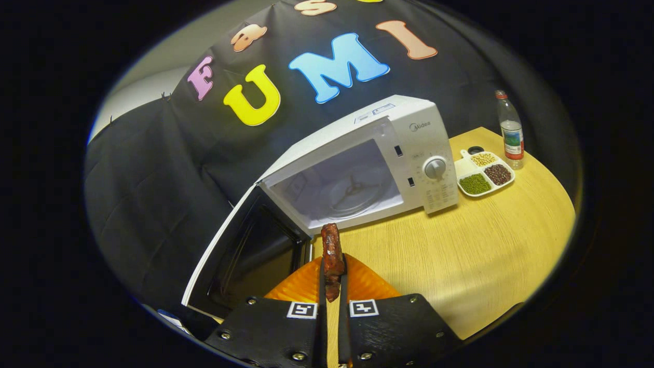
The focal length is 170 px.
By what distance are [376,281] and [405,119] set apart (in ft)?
0.69

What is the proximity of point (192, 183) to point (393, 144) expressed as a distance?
1.06 meters

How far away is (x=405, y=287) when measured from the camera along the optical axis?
0.661ft

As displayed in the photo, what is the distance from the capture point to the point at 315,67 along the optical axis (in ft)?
1.75

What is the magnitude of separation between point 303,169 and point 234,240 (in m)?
0.18

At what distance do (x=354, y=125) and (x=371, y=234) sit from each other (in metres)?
0.26

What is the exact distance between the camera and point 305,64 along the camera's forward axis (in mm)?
532

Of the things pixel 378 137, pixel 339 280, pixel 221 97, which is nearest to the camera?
pixel 339 280

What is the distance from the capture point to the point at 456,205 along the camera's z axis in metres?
0.27

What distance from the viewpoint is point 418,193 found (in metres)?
0.28

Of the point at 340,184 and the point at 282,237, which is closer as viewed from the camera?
the point at 282,237

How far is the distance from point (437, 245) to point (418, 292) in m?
0.10

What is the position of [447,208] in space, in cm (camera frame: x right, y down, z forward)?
(24.5, 5.5, 28.0)

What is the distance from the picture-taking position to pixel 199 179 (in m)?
0.83

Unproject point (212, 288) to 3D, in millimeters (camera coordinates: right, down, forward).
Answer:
(-124, 124, 114)

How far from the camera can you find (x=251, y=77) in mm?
596

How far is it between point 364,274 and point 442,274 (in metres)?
0.19

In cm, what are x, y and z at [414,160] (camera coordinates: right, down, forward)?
(13.1, -4.1, 22.8)

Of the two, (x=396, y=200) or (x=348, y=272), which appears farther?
(x=396, y=200)

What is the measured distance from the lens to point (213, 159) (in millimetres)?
854

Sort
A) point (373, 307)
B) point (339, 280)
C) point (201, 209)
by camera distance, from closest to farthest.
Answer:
point (373, 307) → point (339, 280) → point (201, 209)

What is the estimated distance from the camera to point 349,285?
0.09m

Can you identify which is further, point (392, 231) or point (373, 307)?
point (392, 231)
